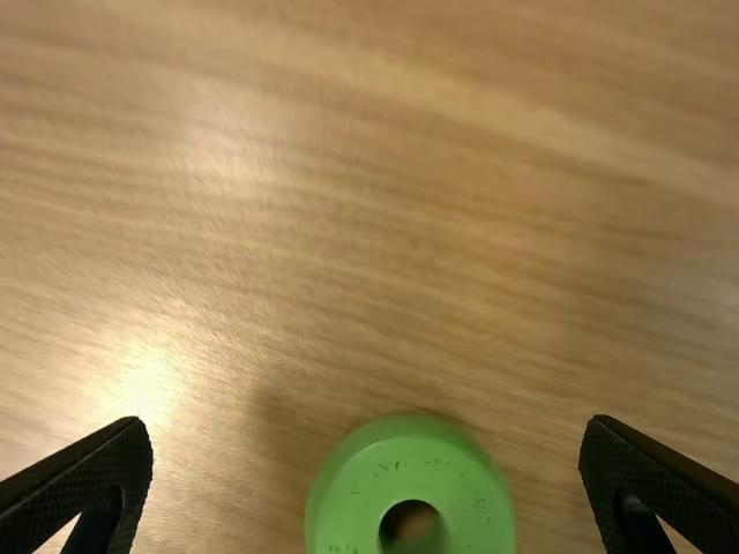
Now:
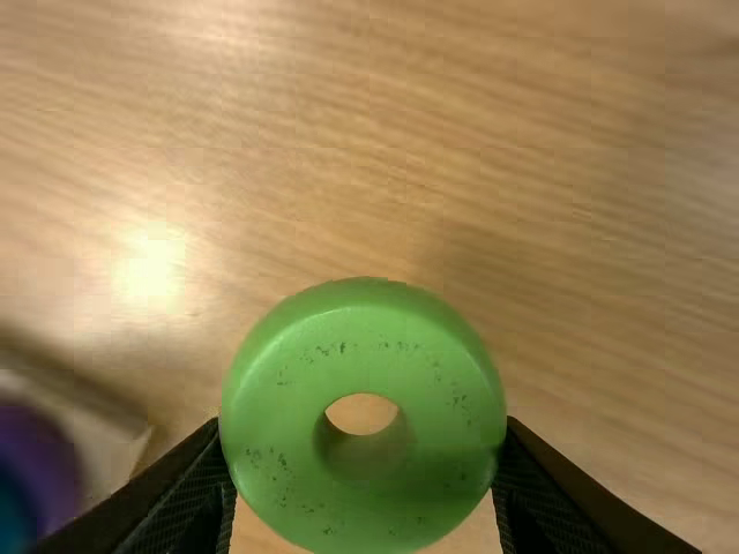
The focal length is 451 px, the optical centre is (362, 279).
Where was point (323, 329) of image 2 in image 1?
moved
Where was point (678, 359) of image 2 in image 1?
out of view
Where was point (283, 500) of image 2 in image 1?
moved
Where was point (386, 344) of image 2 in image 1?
moved
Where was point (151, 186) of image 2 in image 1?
[74, 412]
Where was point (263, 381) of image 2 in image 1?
moved
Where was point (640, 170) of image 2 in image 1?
[732, 387]
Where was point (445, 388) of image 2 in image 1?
moved
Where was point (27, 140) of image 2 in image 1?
out of view
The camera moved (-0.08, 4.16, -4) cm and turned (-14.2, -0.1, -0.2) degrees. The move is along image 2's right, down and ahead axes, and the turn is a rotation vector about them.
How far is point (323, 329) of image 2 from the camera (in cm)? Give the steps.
Same point in image 1: it moved, so can't triangulate
Depth by eye ≈ 7.3 cm
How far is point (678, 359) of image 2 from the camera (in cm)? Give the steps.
Same point in image 1: out of view, so can't triangulate
Depth by eye ≈ 18.1 cm
